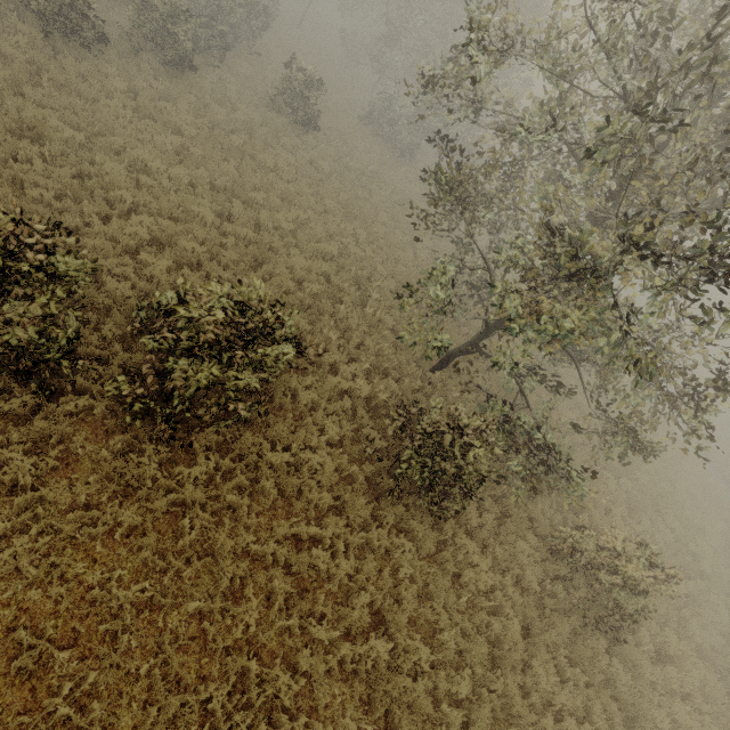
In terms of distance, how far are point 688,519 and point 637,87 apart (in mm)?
18853

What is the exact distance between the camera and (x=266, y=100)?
1941 centimetres

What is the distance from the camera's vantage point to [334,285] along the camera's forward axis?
41.7ft

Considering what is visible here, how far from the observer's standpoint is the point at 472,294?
1404cm

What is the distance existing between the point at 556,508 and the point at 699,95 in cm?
1091

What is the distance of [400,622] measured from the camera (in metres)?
6.67

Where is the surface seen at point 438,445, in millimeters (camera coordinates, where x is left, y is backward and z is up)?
(-1704, -8453, -1862)

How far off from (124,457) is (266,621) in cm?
356

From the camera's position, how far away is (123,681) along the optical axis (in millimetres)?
4797

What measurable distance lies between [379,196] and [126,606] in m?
19.4

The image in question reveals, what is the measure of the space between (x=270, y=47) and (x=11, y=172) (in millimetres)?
24853

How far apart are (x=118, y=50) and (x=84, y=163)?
336 inches

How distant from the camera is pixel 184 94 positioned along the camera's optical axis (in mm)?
14320

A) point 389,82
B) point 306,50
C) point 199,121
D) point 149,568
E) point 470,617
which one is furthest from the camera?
point 389,82

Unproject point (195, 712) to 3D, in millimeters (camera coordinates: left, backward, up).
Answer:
(2233, -4812, -4579)

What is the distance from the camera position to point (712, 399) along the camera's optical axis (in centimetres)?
691

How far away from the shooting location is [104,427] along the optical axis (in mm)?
6445

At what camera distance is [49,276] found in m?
4.95

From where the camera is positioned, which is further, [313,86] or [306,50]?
[306,50]

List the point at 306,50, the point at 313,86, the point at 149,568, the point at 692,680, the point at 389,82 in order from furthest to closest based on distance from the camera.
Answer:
1. the point at 389,82
2. the point at 306,50
3. the point at 313,86
4. the point at 692,680
5. the point at 149,568

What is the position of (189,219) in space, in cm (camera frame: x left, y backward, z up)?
(513, -1070, 426)

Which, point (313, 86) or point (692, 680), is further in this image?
point (313, 86)

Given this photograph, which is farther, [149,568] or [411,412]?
[411,412]
